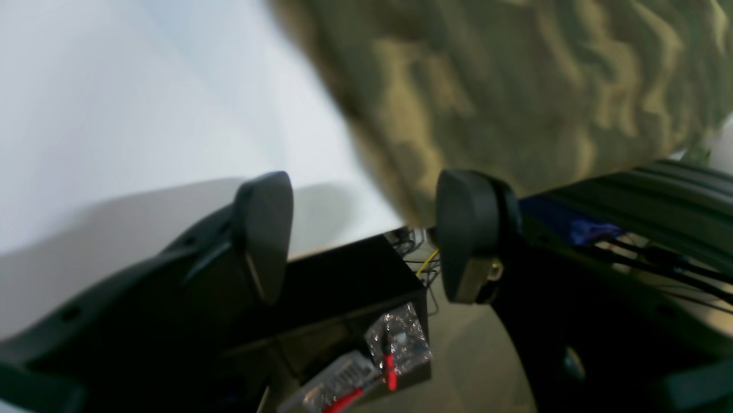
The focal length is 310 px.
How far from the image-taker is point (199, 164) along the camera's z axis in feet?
0.361

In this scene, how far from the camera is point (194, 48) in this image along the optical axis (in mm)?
99

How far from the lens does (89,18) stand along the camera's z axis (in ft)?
0.293

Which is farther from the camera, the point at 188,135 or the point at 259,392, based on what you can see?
the point at 259,392

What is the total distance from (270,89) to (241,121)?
0.015 metres

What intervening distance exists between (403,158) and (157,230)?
0.321ft

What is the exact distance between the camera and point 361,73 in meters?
0.116

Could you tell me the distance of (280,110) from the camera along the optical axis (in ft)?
0.368

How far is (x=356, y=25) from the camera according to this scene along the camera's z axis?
0.110 m

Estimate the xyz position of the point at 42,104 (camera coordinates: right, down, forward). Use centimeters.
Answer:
(-10.0, -3.2, 9.2)

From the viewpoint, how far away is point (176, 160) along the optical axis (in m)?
0.108

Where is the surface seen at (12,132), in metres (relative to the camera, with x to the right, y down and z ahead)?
(-0.110, -0.024, 0.092)

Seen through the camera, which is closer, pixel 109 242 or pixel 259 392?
pixel 109 242

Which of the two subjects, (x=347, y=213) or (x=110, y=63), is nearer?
(x=110, y=63)

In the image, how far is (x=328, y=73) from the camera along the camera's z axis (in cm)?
11.2

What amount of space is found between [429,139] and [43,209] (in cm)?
14.0

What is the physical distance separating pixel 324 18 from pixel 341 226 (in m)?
0.077

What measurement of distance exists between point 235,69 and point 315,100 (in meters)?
0.028

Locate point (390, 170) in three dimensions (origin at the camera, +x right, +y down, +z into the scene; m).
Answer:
(0.007, -0.016, 0.131)

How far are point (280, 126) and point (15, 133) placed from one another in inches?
3.11

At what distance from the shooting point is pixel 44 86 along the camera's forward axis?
9.1cm
